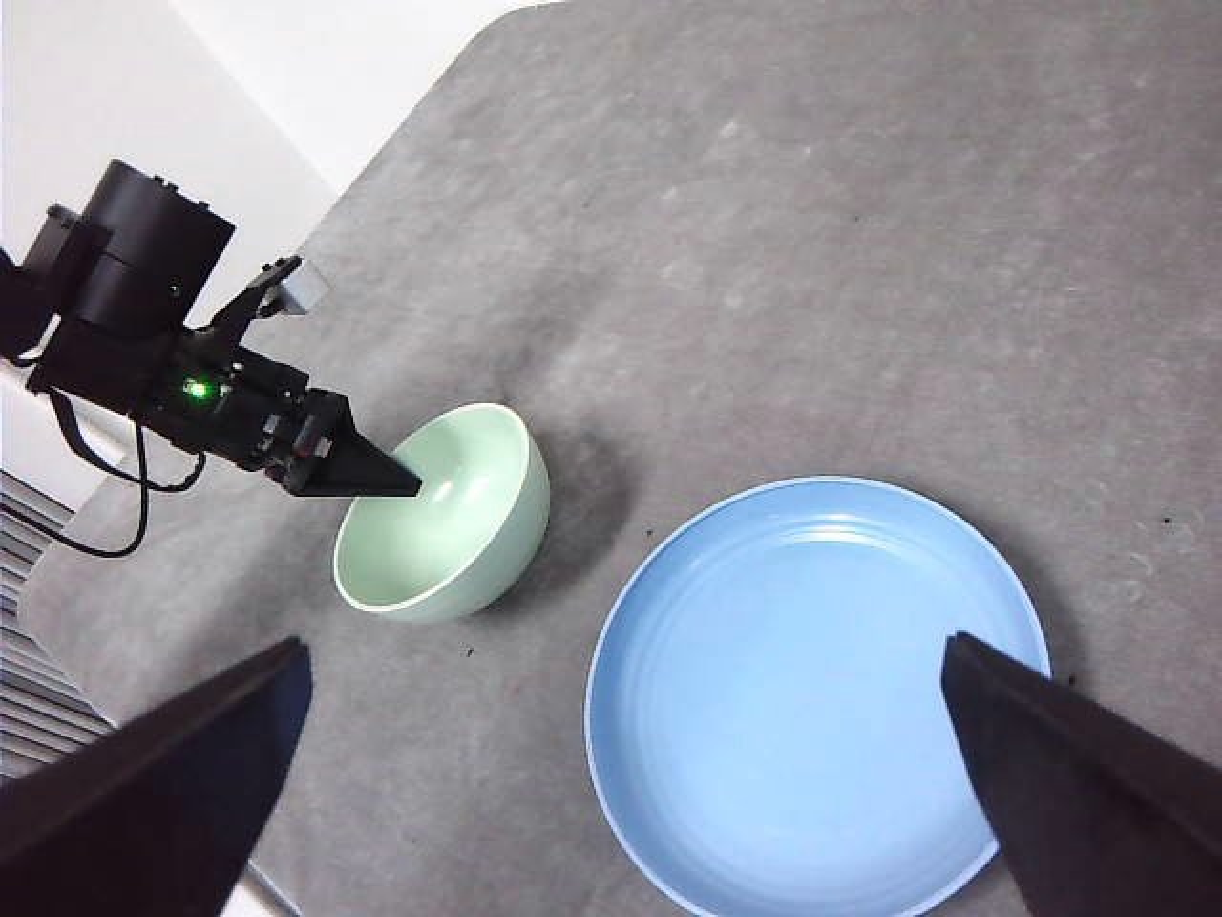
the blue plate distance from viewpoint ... 376 millimetres
